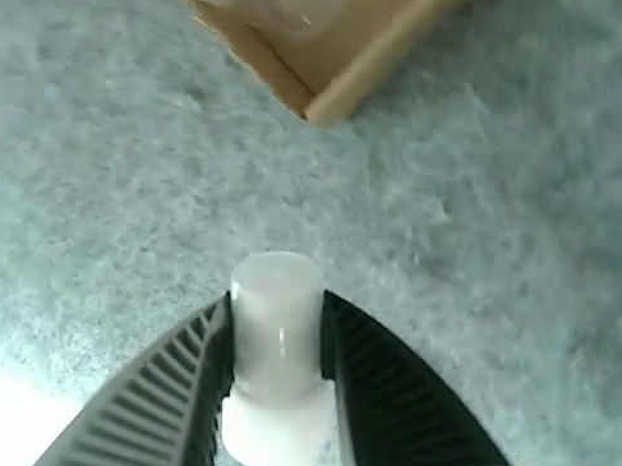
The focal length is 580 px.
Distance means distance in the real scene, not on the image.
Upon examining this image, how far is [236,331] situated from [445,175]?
12.9 cm

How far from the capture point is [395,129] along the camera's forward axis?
0.229 metres

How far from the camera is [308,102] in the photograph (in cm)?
23.5

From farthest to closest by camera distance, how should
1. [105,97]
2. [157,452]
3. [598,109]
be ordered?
[105,97], [598,109], [157,452]

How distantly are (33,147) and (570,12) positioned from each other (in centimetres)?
24.7

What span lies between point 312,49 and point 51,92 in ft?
0.439

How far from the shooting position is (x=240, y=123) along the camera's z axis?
261 mm

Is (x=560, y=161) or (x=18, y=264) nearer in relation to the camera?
(x=560, y=161)

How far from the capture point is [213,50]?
262 mm

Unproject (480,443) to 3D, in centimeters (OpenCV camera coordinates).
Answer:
(2.6, 3.2, 8.8)

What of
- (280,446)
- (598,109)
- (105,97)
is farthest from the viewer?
(105,97)

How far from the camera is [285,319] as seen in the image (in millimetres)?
124

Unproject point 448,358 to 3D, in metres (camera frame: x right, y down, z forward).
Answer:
(0.058, 0.053, 0.242)

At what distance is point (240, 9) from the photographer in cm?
23.8

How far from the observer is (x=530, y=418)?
0.783 feet

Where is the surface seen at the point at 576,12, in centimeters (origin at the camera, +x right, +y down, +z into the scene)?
(9.4, -7.8, 20.8)

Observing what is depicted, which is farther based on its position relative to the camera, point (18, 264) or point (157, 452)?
point (18, 264)

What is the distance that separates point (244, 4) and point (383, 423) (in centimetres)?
19.3

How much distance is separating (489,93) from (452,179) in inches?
1.35

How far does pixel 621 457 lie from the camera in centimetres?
23.3

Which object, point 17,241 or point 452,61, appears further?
point 17,241

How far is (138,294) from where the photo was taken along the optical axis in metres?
0.288

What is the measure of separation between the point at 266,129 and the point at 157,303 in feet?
0.349
